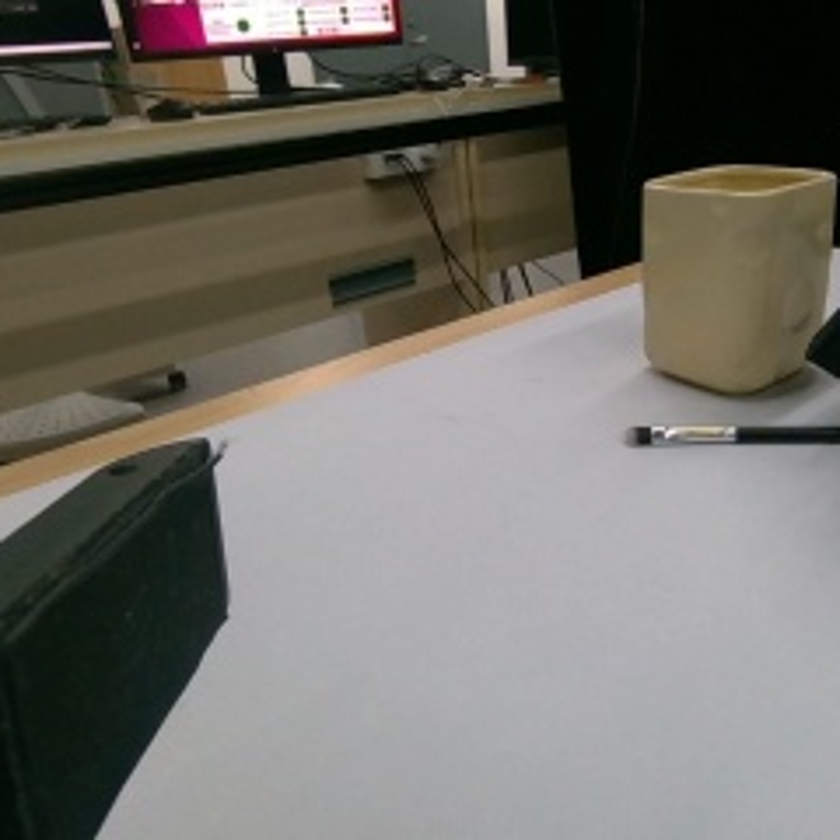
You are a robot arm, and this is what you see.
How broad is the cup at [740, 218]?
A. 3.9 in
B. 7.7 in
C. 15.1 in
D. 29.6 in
A
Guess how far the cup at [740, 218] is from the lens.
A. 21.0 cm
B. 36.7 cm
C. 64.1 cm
B
